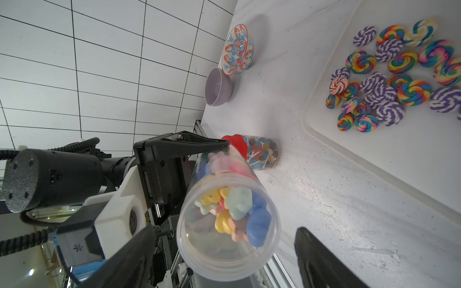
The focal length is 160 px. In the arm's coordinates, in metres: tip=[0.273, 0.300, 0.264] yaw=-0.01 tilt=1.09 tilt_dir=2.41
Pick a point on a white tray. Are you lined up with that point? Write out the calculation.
White tray: pixel (410, 153)
Where the gripper would land if lowered vertically: (246, 230)
Error right in the image ≈ 0.052 m
Error up in the image ≈ 0.058 m
Image right, in the arm's axes = (cos(yaw), sin(yaw)) = (cos(-0.01), sin(-0.01)) = (1.000, -0.010)
Image up, in the arm's axes = (-sin(yaw), cos(yaw)) = (0.010, 1.000)
Move = error right × image right + error up × image up = 0.052 × (1.000, -0.010) + 0.058 × (0.010, 1.000) = (0.053, 0.057) m
Target = tip + move = (0.273, 0.300) + (0.053, 0.057) = (0.326, 0.357) m
Distance to move = √(0.053² + 0.057²) = 0.078 m
Lined up (within 0.02 m)? 0.078 ≥ 0.02, so no
